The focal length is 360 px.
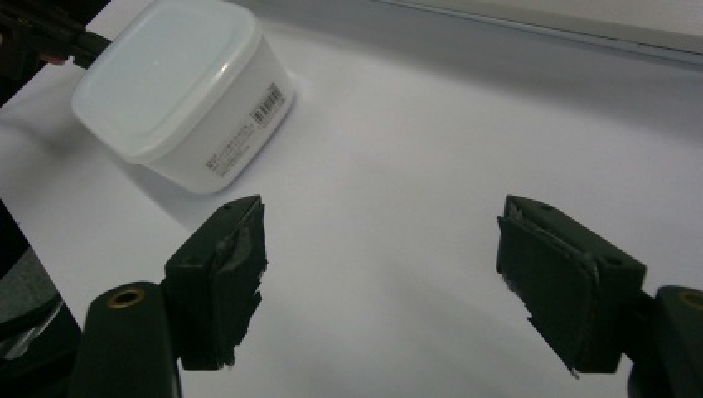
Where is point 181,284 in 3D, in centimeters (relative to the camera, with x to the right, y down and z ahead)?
(-3.2, 1.6, 6.8)

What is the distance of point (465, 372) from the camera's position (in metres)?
0.156

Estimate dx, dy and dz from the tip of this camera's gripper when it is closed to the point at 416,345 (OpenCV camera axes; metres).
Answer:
(0.022, 0.062, 0.055)

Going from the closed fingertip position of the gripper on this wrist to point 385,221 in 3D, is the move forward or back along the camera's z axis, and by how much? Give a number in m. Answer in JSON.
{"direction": "forward", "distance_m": 0.086}

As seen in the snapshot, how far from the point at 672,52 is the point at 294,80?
0.222 m

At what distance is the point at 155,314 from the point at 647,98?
226 mm

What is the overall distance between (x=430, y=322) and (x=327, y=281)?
0.190 ft

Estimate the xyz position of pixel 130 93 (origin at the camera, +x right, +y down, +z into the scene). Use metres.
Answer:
(-0.134, -0.063, 0.217)

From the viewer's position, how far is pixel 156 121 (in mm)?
196

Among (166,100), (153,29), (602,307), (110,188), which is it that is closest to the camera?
(602,307)

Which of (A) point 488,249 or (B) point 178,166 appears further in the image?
(B) point 178,166

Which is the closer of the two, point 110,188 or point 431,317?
point 431,317

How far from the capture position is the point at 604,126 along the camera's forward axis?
17.9cm

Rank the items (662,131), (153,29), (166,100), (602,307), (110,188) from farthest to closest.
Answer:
(110,188) → (153,29) → (166,100) → (662,131) → (602,307)

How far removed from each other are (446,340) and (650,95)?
15.7cm

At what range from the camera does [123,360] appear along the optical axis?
0.172 ft

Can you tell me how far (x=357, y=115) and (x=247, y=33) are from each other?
8.0 cm

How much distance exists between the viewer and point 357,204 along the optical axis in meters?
0.209

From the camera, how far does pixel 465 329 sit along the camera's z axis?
0.536 ft

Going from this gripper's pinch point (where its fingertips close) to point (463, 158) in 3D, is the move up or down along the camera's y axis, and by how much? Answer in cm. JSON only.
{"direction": "up", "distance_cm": 2.9}

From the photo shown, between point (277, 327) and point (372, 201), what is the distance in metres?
0.086

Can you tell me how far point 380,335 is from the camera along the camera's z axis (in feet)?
0.572

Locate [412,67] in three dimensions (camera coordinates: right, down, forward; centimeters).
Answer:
(4.0, -8.7, 23.8)

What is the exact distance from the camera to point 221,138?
221mm

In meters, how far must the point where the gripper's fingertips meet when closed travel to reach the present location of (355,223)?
0.092

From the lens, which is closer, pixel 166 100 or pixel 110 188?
pixel 166 100

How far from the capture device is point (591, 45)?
0.199 metres
